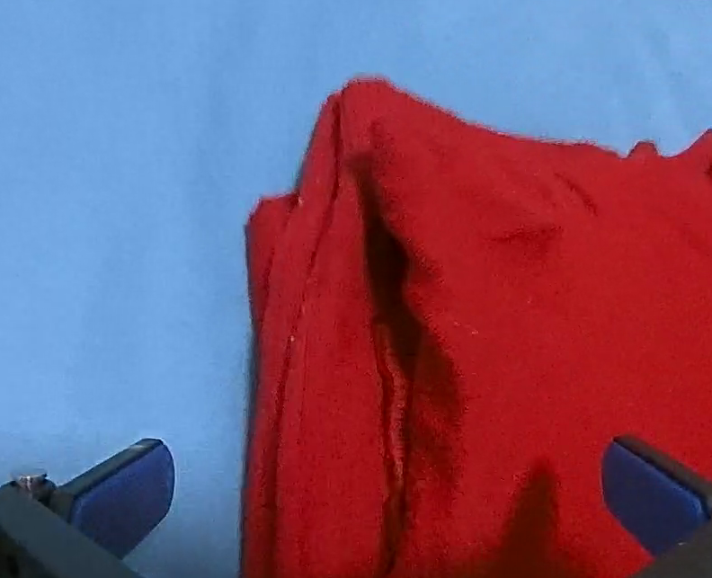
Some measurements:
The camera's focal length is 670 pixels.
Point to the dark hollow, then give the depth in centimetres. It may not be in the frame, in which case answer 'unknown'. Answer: column 396, row 297, 19.9 cm
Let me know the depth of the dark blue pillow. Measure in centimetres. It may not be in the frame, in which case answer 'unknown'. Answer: unknown
